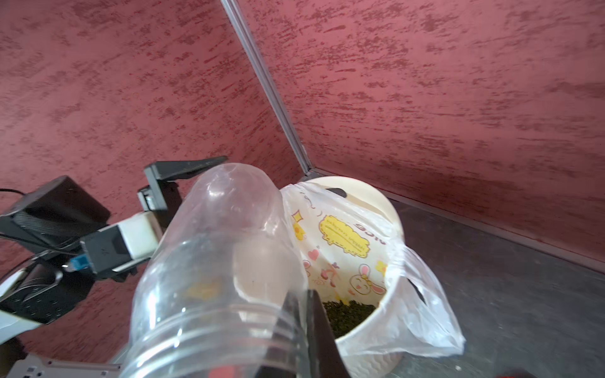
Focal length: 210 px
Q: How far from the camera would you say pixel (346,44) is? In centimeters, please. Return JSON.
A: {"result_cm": 47.2}
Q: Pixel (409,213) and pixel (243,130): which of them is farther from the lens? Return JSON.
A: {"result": "pixel (243,130)"}
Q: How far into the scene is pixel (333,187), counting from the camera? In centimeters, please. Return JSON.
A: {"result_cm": 40.2}
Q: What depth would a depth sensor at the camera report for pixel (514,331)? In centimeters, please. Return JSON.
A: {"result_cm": 37.8}
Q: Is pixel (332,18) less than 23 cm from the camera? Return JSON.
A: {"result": false}
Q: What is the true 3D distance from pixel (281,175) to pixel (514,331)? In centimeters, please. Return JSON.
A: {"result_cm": 79.0}
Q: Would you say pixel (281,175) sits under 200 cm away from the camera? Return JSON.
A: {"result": true}
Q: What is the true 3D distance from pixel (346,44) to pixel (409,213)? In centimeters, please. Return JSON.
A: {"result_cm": 45.2}
